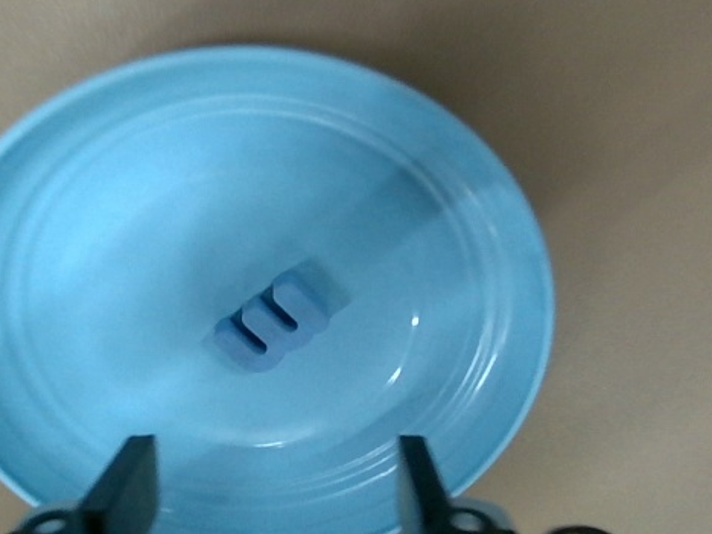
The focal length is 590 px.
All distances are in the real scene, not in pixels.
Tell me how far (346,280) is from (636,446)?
15.7 centimetres

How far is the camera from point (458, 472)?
0.751 feet

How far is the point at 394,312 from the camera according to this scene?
20.9 centimetres

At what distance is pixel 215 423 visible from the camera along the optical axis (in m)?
0.220

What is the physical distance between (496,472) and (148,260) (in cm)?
17.2

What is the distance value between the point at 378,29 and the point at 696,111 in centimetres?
11.0

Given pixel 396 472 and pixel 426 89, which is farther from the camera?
pixel 396 472

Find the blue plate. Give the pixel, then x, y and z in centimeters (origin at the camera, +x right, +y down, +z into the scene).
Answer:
(50,250), at (-9.6, -0.5, 17.8)

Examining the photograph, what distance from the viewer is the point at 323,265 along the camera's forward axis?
0.646 feet

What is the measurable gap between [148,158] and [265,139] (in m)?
0.035

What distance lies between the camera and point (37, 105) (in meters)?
0.168

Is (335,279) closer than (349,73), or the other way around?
(349,73)

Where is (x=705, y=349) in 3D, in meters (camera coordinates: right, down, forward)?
(0.138, 0.032, 0.245)

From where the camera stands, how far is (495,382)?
21.7cm

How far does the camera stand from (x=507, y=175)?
0.170m

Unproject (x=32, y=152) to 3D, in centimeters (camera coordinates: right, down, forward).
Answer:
(-9.0, -3.2, 15.6)

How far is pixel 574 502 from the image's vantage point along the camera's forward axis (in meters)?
0.276

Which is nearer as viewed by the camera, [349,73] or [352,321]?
[349,73]
